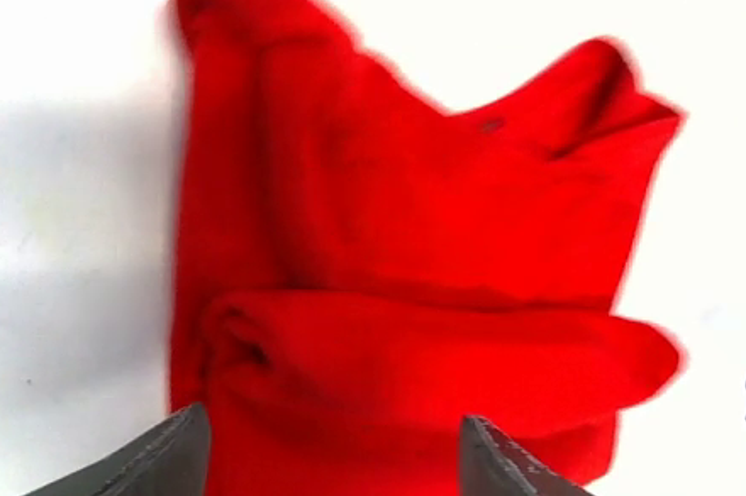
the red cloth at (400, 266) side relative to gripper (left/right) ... right
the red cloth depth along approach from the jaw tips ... 9.2 centimeters
